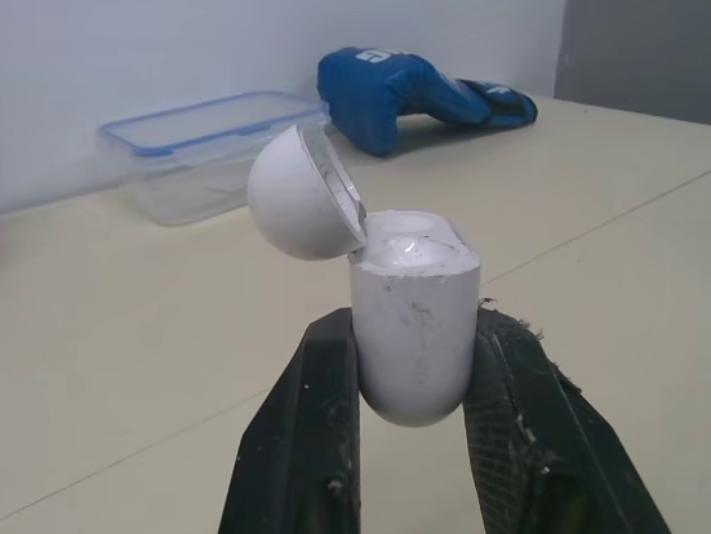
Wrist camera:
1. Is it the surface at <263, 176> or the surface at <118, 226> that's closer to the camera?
surface at <263, 176>
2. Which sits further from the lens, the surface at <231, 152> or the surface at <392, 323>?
surface at <231, 152>
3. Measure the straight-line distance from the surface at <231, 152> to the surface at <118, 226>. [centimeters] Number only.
13.1
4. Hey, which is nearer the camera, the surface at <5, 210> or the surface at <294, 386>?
surface at <294, 386>
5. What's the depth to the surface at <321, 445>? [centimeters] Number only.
6.1
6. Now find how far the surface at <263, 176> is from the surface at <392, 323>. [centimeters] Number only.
2.9
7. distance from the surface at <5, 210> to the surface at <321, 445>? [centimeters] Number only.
60.7
